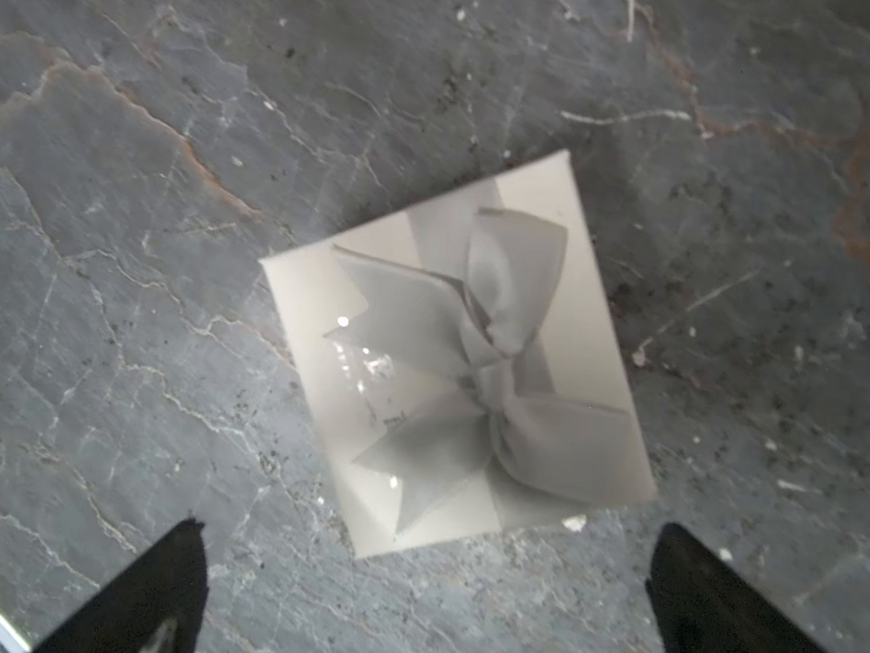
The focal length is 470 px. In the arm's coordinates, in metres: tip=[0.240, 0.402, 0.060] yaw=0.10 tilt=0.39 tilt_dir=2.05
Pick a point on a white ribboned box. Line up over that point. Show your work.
White ribboned box: at (508, 390)
Spot straight below the gripper: (446, 509)
Gap right in the image ~ 0.014 m
Gap up in the image ~ 0.028 m
Image right, in the arm's axes = (cos(yaw), sin(yaw)) = (cos(0.10), sin(0.10)) = (0.995, 0.100)
Image up, in the arm's axes = (-sin(yaw), cos(yaw)) = (-0.100, 0.995)
Move = gap right * image right + gap up * image up = 0.014 * (0.995, 0.100) + 0.028 * (-0.100, 0.995) = (0.011, 0.029) m
Goal = tip + move = (0.240, 0.402) + (0.011, 0.029) = (0.251, 0.431) m
Distance to move = sqrt(0.011**2 + 0.029**2) = 0.031 m
Lined up before the move (within 0.02 m)? 0.031 >= 0.02, so no
